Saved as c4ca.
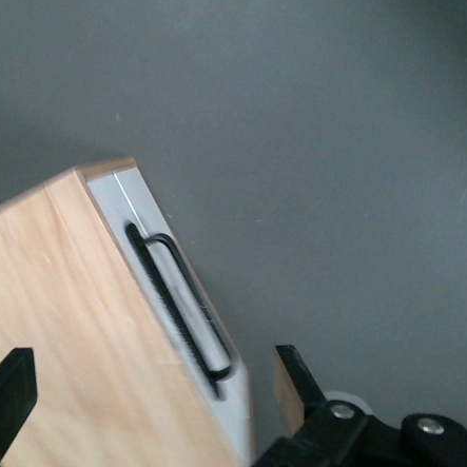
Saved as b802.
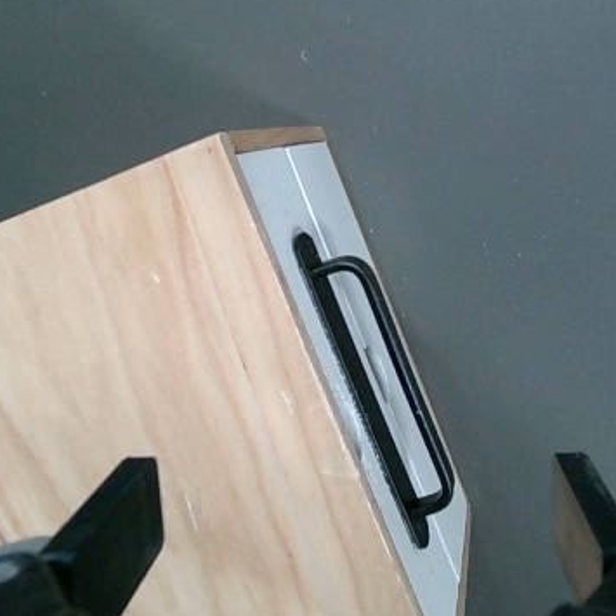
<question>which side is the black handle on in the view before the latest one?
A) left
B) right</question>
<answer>A</answer>
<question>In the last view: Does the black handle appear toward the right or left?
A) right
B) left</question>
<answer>A</answer>
